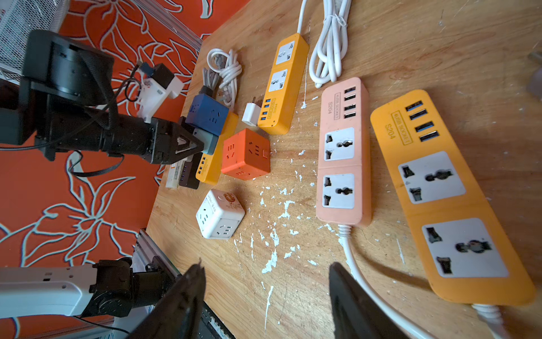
Question: depth of the orange cube socket at (x=246, y=154)
Answer: 28.9 cm.

Question: Which object lies further away from the lens, the small yellow power strip at (x=215, y=159) or the pink power strip at (x=341, y=152)?
Answer: The small yellow power strip.

Question: Could you estimate how far the white charger at (x=251, y=114) is from the camera?
Answer: 36.2 cm.

